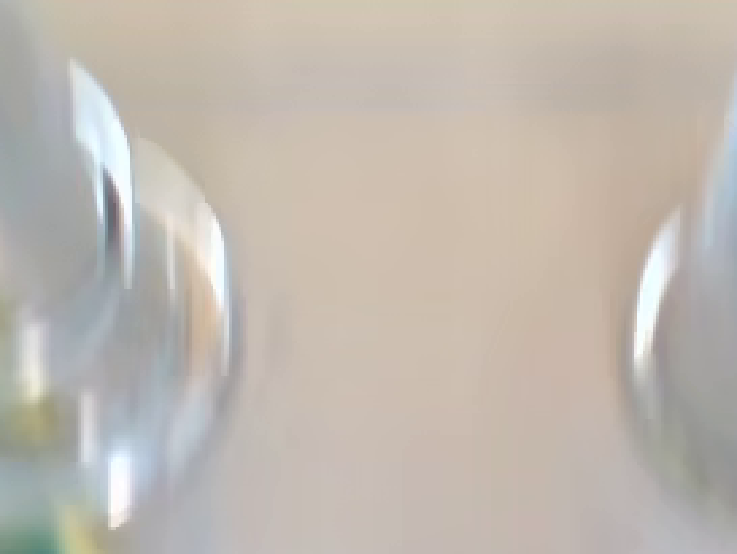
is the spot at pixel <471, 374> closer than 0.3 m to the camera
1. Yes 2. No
1
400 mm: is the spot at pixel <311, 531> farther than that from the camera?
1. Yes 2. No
2
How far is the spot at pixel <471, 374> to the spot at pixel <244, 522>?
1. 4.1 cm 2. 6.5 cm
1
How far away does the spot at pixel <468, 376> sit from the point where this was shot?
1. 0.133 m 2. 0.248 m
2
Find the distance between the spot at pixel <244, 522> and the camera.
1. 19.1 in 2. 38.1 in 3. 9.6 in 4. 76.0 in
3
